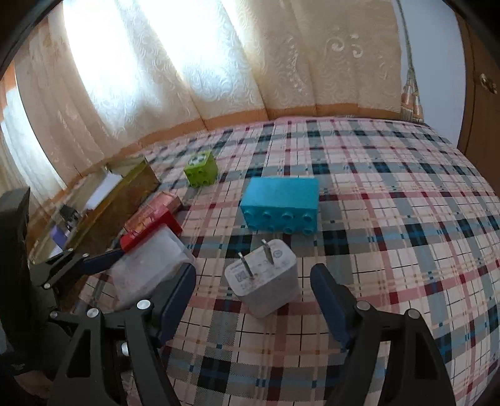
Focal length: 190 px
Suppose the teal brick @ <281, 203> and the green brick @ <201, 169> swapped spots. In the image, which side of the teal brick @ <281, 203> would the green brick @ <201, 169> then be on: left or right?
right
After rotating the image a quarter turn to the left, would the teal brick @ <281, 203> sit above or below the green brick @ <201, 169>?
above
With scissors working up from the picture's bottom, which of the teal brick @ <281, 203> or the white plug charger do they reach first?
the white plug charger
